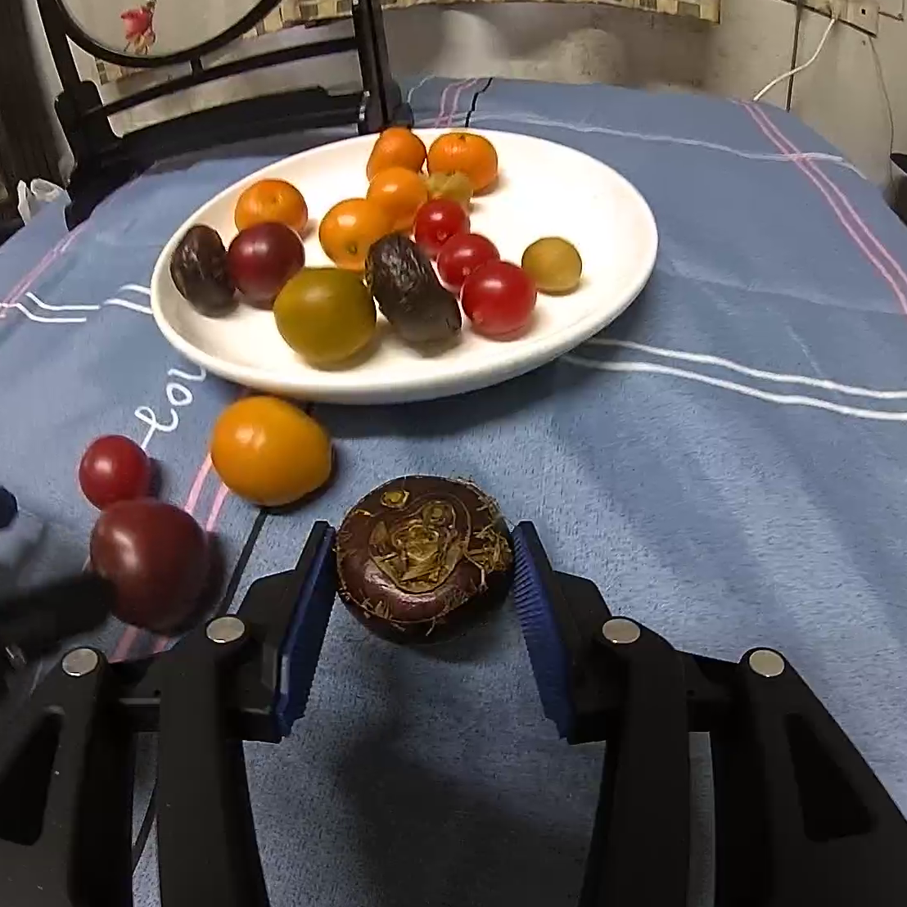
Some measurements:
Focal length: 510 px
i wonder if the red cherry tomato @ column 497, row 299 is wider than 60 millimetres
Answer: no
What distance separates the white plate from the camera? I need it in mm. Roughly is fine. Spell it out.
Answer: two hundred eighty-three millimetres
What's the camera's distance to the red fruit @ column 470, row 250? I need it in mm. Roughly is fine. Spell it out.
Answer: two hundred twelve millimetres
